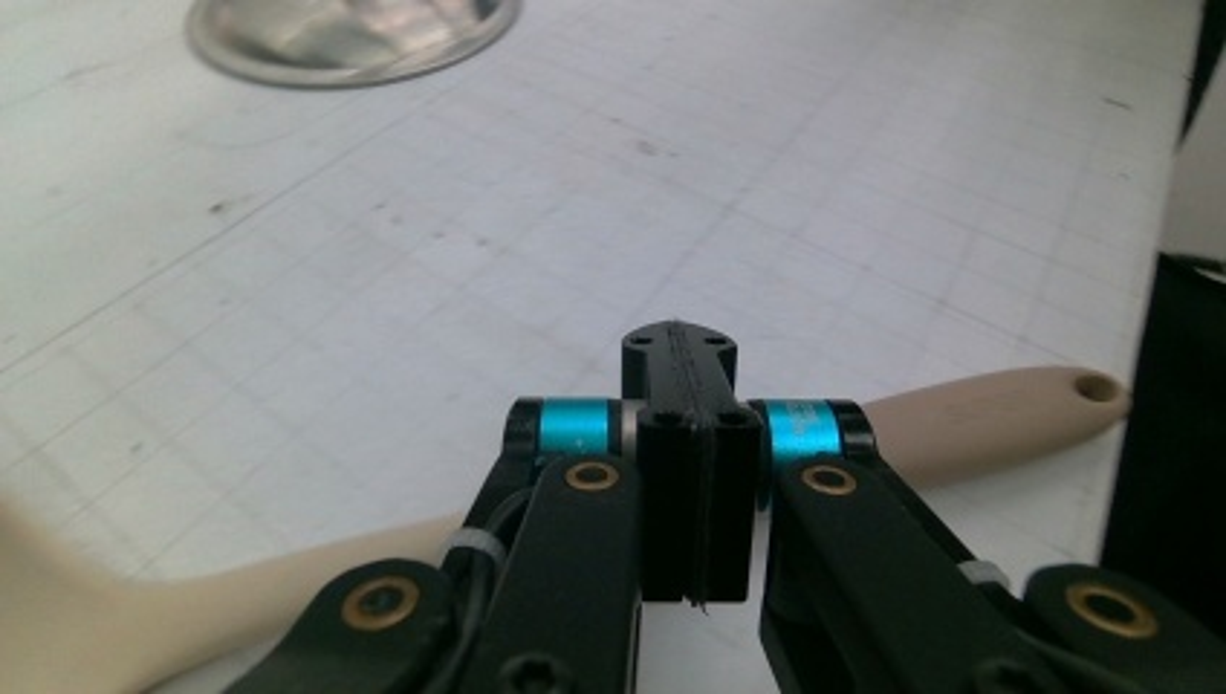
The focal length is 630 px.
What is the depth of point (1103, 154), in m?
0.24
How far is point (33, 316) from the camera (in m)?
0.17
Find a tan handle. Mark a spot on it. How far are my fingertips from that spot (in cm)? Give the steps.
Where the fingertips would meet: pixel (670, 382), depth ≈ 11.2 cm
Tan handle: pixel (958, 429), depth ≈ 14.6 cm
Forward = object depth - fingertip depth = 14.6 - 11.2 = 3.4 cm
Right of the fingertips ≈ 7.1 cm
Down from the fingertips ≈ 1.3 cm
Straight-line distance = √(forward² + right² + down²) = √(3.4² + 7.1² + 1.3²) = 8.0 cm
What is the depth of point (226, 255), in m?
0.19
